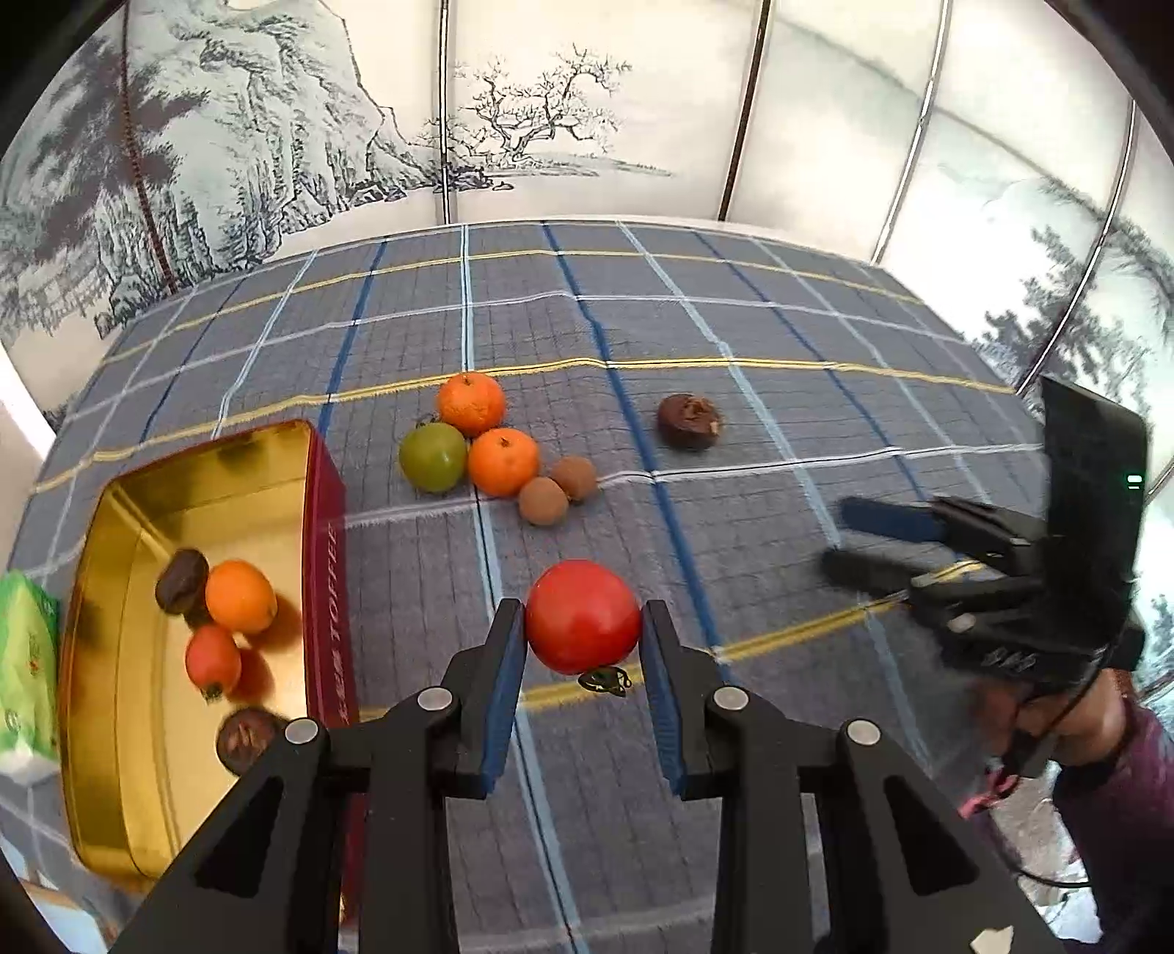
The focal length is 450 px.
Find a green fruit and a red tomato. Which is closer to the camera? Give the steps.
Green fruit: at (434, 452), depth ≈ 22.4 cm
Red tomato: at (580, 610), depth ≈ 10.5 cm
Comparison: 10.5 < 22.4
Closer: red tomato
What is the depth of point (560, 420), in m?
0.287
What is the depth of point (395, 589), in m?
0.208
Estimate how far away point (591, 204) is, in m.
0.647
